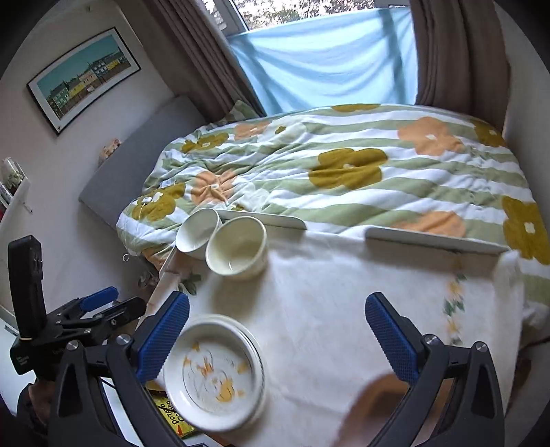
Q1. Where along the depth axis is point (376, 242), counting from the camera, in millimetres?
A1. 306 millimeters

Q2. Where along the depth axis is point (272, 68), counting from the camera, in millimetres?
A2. 1141 millimeters

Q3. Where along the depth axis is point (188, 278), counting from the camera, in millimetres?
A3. 417 millimeters

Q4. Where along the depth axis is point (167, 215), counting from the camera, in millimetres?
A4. 825 millimeters

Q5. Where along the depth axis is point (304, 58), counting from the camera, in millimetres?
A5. 1013 millimeters

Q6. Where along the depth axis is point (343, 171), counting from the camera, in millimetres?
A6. 688 millimeters

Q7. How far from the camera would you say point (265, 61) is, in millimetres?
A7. 1109 millimeters

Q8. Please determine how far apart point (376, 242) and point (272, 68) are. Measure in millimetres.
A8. 1437 millimeters

